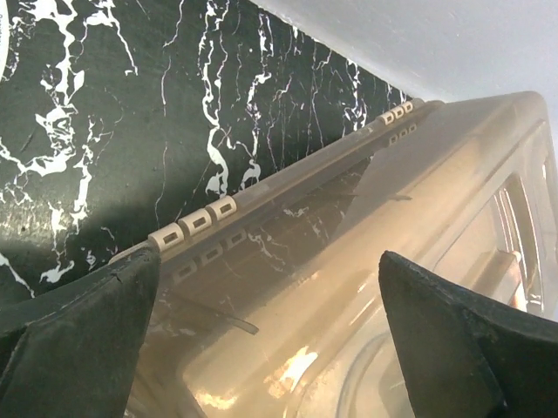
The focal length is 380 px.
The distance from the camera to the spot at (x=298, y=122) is 43.4 centimetres.
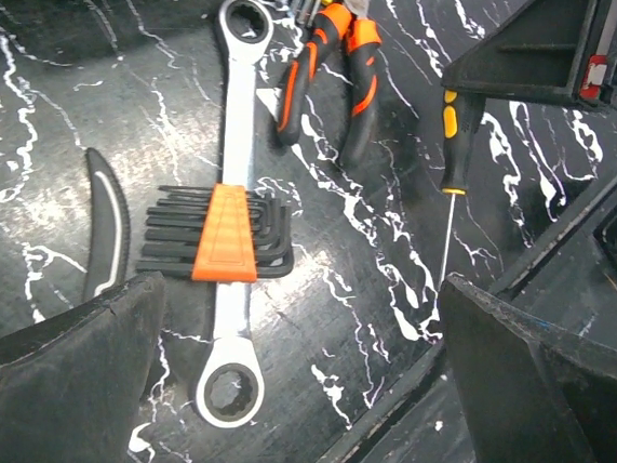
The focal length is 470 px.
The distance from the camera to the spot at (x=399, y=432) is 28.9 centimetres.
